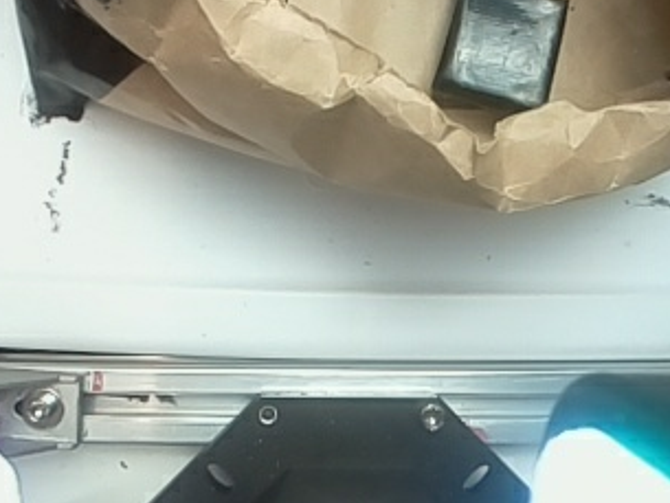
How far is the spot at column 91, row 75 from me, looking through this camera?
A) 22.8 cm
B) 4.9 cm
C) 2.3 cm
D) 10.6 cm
A) 22.8 cm
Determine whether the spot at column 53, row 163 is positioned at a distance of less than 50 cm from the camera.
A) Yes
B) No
A) Yes
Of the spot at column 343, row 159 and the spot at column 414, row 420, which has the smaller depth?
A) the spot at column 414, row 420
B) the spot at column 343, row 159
B) the spot at column 343, row 159
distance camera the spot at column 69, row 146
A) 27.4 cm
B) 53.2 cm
A) 27.4 cm
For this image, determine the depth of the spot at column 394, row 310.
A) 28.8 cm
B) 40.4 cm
A) 28.8 cm
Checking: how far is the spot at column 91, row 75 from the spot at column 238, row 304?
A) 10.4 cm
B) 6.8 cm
A) 10.4 cm
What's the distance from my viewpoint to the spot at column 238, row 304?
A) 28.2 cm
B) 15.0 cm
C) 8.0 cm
A) 28.2 cm
